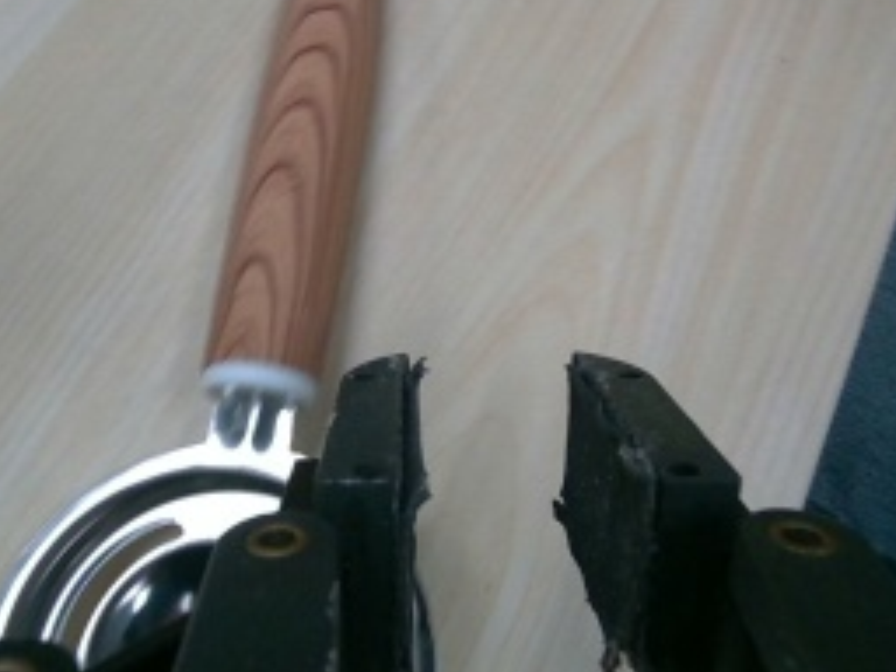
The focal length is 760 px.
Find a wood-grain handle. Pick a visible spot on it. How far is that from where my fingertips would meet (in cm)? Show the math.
Where the fingertips would meet: at (495, 414), depth ~ 11.4 cm
Wood-grain handle: at (299, 183), depth ~ 16.2 cm
Ahead = object depth - fingertip depth = 16.2 - 11.4 = 4.8 cm
Right of the fingertips ~ -3.8 cm
Down from the fingertips ~ -4.6 cm
Straight-line distance = sqrt(ahead**2 + right**2 + down**2) = sqrt(4.8**2 + (-3.8)**2 + (-4.6)**2) = 7.7 cm
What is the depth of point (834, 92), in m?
0.212
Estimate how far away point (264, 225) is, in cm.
15.8
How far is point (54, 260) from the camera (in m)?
0.159
